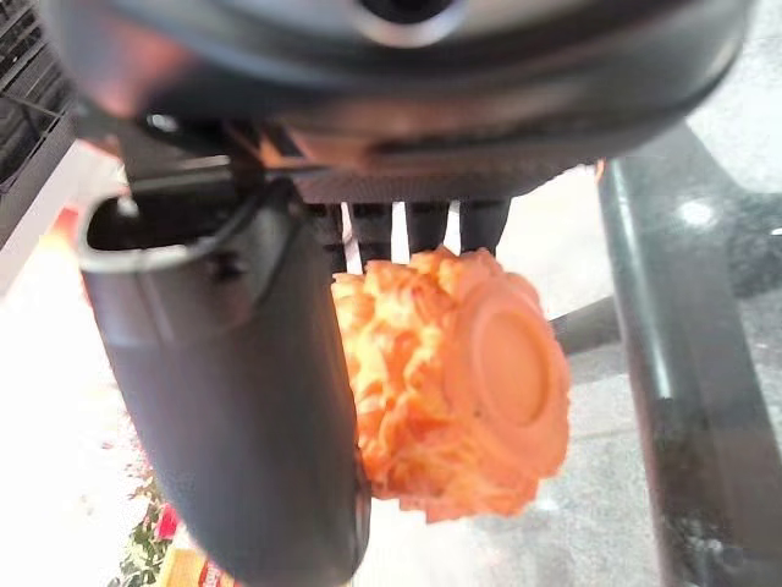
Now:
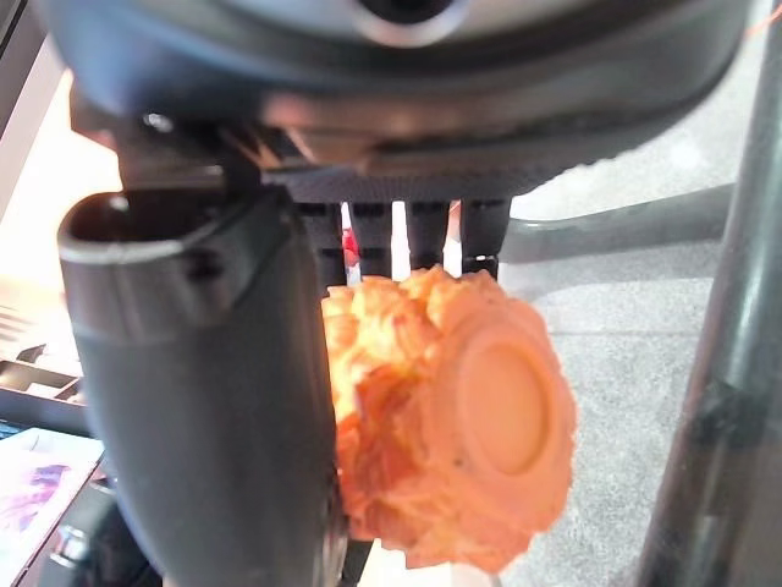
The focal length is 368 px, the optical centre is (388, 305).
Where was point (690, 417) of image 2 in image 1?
[659, 526]
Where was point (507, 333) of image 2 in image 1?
moved
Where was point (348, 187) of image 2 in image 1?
on the gripper
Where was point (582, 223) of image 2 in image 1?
hidden
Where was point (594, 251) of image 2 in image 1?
hidden
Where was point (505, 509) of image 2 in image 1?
moved
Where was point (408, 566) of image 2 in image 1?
moved
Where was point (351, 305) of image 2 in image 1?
moved
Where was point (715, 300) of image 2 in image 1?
[636, 402]
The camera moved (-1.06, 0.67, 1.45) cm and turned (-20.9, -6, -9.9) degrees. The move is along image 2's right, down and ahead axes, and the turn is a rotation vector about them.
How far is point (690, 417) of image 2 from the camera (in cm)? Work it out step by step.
Same point in image 1: (659, 526)
Lens distortion: small
With the camera's turn undone = (659, 526) rotated by (20.9, 6, 9.9) degrees = (645, 421)
Parallax in x = 645 - 690 = -45 px
Pixels from centre = 645 - 388 = 257 px
Depth = (focal length × move right - pixels from centre × move ahead) / parallax = (368 × (-1.06) - 257 × 1.45) / (-45) = (-390.08 - 372.65) / (-45) = -762.73 / (-45) = 16.9 cm
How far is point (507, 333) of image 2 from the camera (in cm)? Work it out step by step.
Same point in image 1: it moved, so can't triangulate
Depth by eye ≈ 9.1 cm
